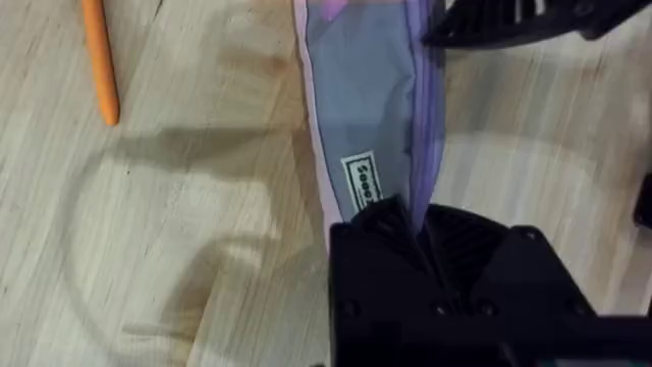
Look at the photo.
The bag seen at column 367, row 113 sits 200 millimeters from the camera.
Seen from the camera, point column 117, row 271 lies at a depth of 238 millimeters.
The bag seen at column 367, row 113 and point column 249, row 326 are 163 millimeters apart.
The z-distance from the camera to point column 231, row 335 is 251 millimeters.
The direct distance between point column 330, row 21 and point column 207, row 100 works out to 101 millimeters.
